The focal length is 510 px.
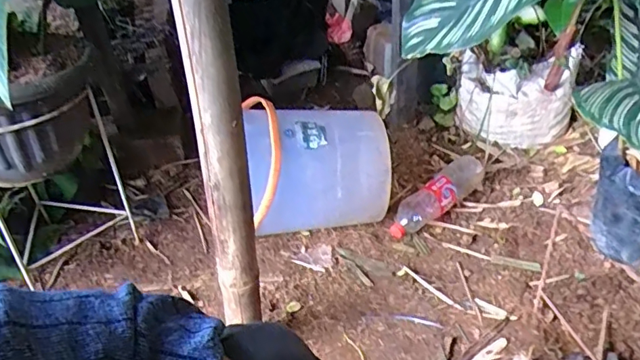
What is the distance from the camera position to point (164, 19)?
216.2 cm

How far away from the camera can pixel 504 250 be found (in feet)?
3.78

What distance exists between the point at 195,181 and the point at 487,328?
2.797 ft

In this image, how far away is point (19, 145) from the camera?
0.92 m

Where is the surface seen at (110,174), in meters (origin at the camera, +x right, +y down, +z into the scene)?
(-0.538, -0.013, 1.316)

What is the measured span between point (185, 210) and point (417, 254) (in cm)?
60.3

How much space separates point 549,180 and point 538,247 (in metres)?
0.25

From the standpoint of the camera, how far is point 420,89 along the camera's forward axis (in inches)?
62.45

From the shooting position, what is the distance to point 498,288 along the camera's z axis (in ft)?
3.50

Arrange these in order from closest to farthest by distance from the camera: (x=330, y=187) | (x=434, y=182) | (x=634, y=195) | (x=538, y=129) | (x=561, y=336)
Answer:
(x=634, y=195)
(x=561, y=336)
(x=330, y=187)
(x=434, y=182)
(x=538, y=129)

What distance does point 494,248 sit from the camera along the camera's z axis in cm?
116.1

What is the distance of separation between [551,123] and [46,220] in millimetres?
1357

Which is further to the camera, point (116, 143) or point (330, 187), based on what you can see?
point (116, 143)

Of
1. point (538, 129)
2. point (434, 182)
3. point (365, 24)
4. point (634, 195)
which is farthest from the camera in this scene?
point (365, 24)

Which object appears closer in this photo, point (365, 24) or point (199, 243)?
point (199, 243)

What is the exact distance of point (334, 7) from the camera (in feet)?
7.05

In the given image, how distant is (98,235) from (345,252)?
585 mm

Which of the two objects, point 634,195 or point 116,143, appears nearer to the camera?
point 634,195

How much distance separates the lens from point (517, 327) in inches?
38.31

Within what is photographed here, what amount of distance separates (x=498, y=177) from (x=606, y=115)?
0.83 meters

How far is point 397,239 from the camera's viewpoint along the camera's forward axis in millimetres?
1190

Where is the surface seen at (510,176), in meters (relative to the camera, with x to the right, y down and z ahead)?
(0.509, -0.010, 1.367)

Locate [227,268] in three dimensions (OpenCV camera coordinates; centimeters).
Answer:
(-14.5, 14.0, 80.4)
